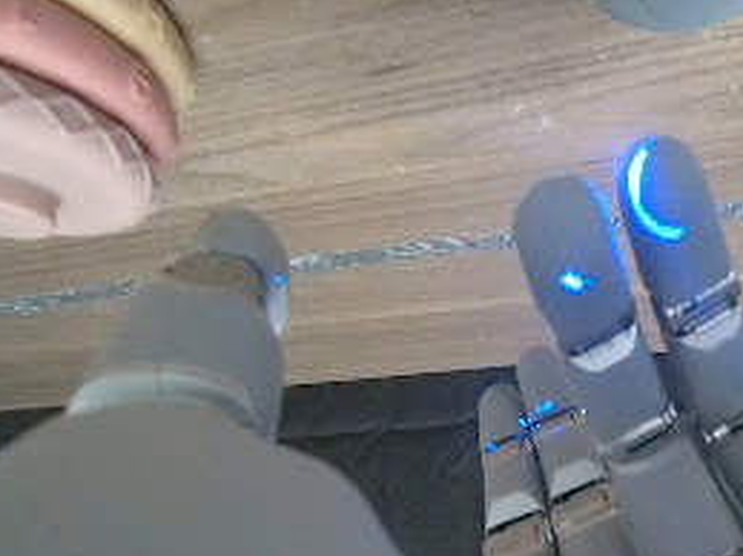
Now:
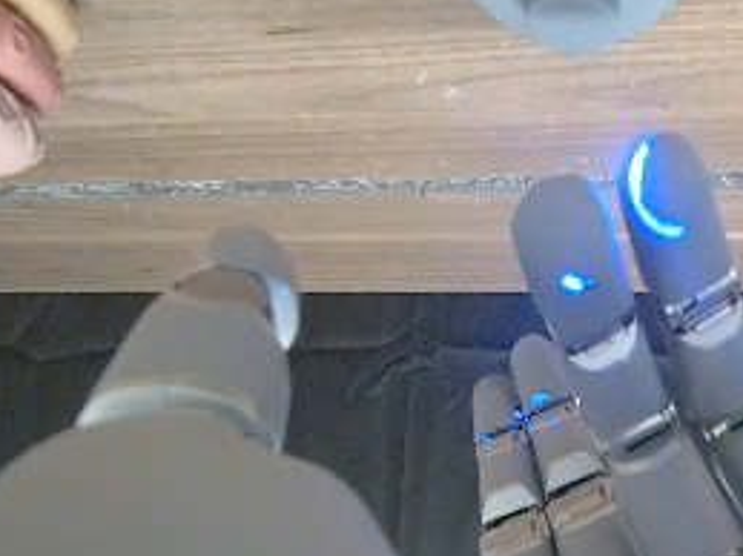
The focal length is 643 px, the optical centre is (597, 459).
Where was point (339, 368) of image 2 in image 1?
[424, 447]
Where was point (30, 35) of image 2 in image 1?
[152, 83]
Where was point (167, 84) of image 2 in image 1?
[273, 148]
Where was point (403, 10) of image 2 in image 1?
[502, 28]
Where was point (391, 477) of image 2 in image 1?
[476, 554]
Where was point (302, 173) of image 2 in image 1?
[394, 237]
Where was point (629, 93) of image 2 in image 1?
[729, 101]
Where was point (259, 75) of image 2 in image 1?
[359, 126]
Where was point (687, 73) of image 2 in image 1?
out of view
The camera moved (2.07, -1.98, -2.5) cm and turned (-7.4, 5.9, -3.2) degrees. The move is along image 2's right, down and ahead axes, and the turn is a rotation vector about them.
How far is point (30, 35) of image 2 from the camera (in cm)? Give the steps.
Same point in image 1: (152, 83)
Lens distortion: small, but non-square pixels can throw off triangulation
Depth ≈ 18.4 cm
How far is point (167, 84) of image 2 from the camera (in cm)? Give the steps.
Same point in image 1: (273, 148)
Lens distortion: small, but non-square pixels can throw off triangulation
Depth ≈ 25.3 cm
